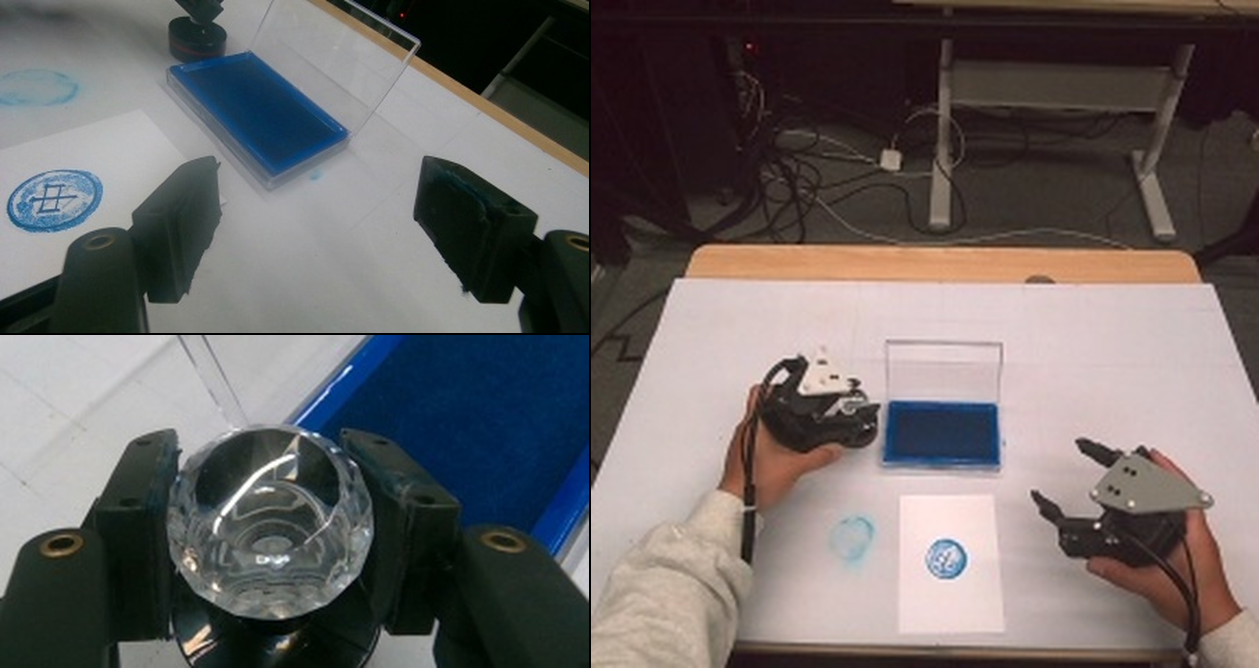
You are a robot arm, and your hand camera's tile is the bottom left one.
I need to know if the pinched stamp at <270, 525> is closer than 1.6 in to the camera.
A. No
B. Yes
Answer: A.
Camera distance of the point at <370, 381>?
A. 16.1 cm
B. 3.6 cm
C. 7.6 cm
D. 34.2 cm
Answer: A.
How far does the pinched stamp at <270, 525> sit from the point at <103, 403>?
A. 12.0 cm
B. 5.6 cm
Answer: A.
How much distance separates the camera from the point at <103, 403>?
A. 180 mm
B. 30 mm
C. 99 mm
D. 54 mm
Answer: A.
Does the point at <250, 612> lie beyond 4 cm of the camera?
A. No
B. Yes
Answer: B.
